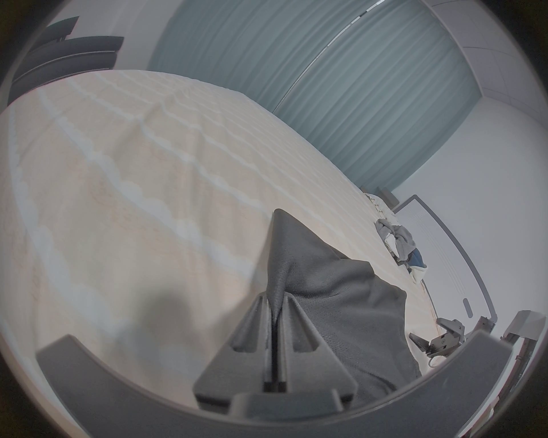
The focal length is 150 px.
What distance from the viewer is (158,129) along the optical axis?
0.451 feet

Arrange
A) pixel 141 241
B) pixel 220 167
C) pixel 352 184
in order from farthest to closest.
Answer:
pixel 352 184
pixel 220 167
pixel 141 241

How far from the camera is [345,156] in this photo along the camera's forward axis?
1.423 m

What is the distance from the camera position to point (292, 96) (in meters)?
1.121

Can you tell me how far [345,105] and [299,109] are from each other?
0.445 metres

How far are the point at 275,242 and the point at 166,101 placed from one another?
0.316 meters

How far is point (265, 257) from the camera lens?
0.429 ft

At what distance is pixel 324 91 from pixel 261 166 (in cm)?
144.4

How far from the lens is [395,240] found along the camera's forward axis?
1.718 ft

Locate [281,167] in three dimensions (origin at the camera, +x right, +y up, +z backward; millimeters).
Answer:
(17, 108, -300)

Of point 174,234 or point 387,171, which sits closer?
point 174,234

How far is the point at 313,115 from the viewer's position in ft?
3.975

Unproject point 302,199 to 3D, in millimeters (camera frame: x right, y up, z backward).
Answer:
(51, 35, -260)

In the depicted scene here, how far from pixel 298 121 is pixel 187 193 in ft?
4.924

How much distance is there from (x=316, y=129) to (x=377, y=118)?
659 mm

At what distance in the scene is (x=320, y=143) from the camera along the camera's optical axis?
137.3 cm

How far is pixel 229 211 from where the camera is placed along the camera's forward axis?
13.7 cm

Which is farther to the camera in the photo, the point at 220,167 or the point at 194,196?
the point at 220,167

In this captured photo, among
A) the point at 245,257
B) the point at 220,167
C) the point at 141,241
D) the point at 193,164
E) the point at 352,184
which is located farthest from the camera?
the point at 352,184

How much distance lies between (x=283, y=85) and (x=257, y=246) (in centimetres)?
155.2

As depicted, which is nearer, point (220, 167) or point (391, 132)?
point (220, 167)

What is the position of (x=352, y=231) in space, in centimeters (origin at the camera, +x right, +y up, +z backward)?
(19.1, -3.0, -33.2)

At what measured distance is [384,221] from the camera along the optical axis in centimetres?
61.9
